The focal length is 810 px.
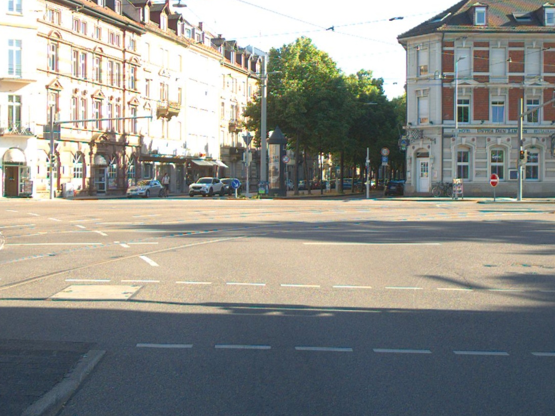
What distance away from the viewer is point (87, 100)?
66482 millimetres

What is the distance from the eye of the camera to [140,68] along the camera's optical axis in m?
75.8

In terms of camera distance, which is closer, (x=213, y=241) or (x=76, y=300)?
(x=76, y=300)

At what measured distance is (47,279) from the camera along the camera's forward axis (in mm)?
10795

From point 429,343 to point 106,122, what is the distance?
213ft

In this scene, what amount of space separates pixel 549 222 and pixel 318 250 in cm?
1112

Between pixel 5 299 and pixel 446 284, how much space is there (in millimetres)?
5759

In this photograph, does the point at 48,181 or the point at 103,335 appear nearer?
the point at 103,335

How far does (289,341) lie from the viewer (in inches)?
287

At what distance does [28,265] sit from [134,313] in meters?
4.66

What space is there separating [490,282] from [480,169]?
47785 millimetres

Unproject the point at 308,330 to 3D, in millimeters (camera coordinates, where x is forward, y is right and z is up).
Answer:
(7889, 291, -1116)

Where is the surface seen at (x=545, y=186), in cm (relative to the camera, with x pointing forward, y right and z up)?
(5798, 1903, 146)

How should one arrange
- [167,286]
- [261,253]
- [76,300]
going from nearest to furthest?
1. [76,300]
2. [167,286]
3. [261,253]

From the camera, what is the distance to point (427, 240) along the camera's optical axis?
58.8ft

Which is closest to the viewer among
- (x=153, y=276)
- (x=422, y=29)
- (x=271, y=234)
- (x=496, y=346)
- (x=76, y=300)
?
(x=496, y=346)

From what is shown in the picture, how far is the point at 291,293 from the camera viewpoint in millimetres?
10076

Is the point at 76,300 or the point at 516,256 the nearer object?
the point at 76,300

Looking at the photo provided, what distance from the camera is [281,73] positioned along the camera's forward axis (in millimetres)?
67310

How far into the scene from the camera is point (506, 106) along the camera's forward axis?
57905 mm

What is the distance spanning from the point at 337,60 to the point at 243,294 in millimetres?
62705

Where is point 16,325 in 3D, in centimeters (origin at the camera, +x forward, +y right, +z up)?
(766, -245, -105)

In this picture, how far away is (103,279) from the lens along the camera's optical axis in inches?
425
